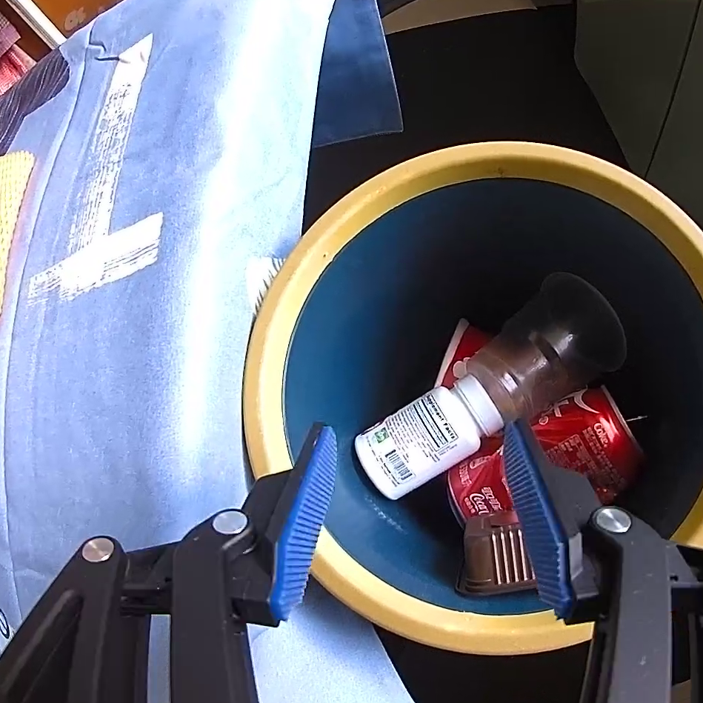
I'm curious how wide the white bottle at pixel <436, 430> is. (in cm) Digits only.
4.3
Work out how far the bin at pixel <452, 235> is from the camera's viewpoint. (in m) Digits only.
0.253
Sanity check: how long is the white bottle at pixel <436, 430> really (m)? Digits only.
0.083
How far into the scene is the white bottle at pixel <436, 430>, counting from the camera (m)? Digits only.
0.251
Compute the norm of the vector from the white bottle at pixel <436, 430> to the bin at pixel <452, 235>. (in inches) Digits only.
4.3
